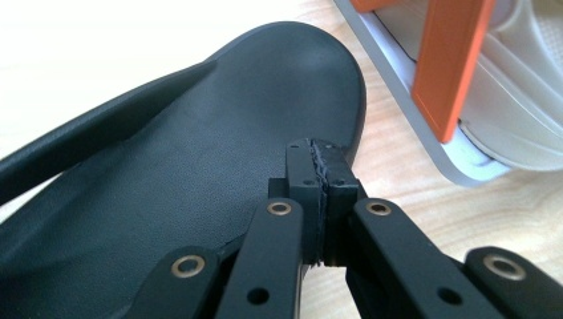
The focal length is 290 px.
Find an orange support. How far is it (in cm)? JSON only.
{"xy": [456, 23], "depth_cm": 14.4}
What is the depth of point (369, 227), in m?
0.07
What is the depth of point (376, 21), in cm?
20.5
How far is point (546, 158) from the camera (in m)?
0.16
